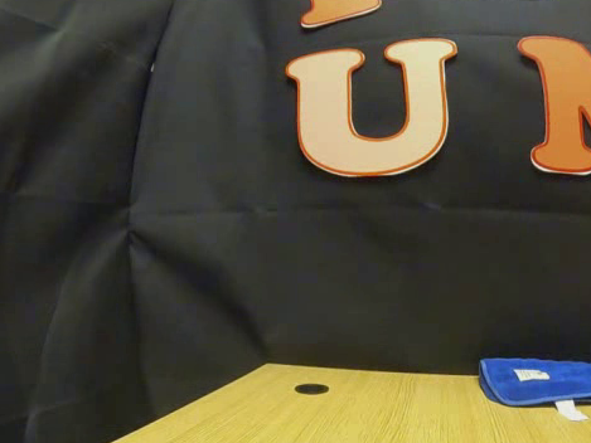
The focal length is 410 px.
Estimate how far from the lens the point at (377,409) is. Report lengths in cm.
~49.6cm.
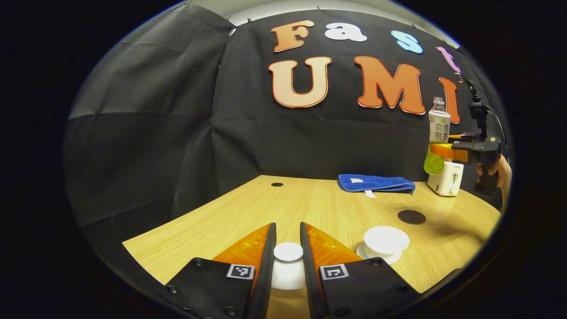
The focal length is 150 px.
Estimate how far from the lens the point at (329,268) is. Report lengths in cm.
~6.0cm.
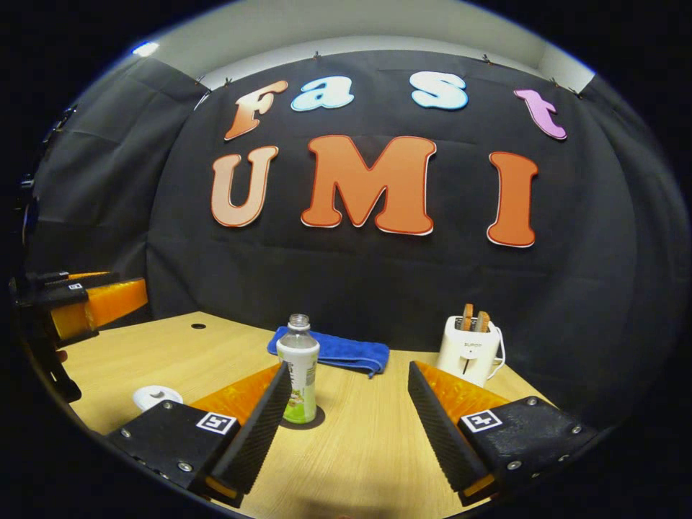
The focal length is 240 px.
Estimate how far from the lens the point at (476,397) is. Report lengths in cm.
~8.1cm.
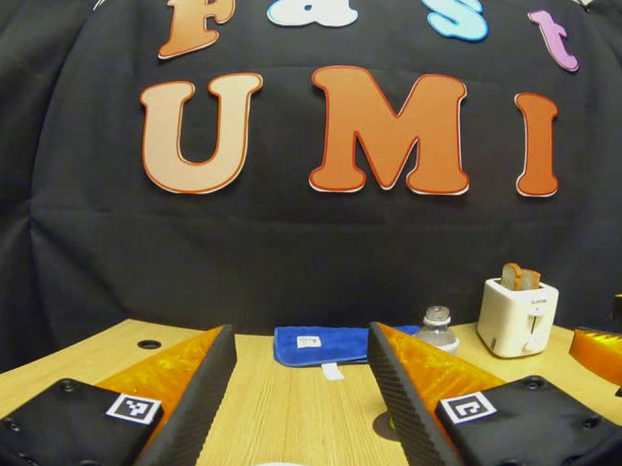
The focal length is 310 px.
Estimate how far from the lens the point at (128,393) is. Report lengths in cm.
~7.1cm.
